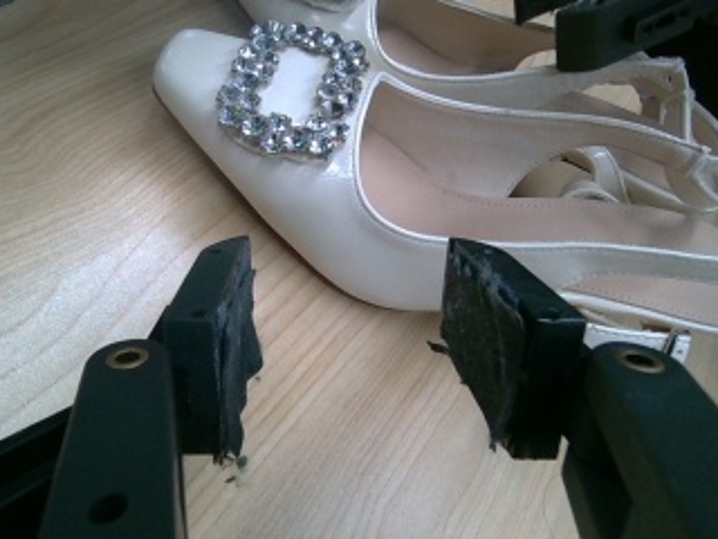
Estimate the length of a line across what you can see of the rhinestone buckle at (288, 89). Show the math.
Physical size ≈ 4.0 cm
Edges: (231, 72), (351, 109)
Size in pixels = √((351 − 231)² + (109 − 72)²) = 126 px
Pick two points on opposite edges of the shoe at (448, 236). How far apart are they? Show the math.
Physical size ≈ 8.0 cm
Edges: (429, 309), (484, 105)
Size in pixels = √((484 − 429)² + (309 − 105)²) = 211 px
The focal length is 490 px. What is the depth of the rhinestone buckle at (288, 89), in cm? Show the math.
Depth = focal length × physical size / size in pixels = 490 × 4.0 / 126 = 15.6 cm
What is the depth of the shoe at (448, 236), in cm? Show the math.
Depth = focal length × physical size / size in pixels = 490 × 8.0 / 211 = 18.6 cm
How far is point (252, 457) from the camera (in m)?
0.146
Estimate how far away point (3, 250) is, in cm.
13.9
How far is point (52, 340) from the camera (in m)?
0.135
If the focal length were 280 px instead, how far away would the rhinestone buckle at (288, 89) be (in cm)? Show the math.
Depth = focal length × physical size / size in pixels = 280 × 4.0 / 126 = 8.9 cm
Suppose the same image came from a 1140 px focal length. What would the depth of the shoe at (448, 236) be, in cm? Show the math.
Depth = focal length × physical size / size in pixels = 1140 × 8.0 / 211 = 43.2 cm
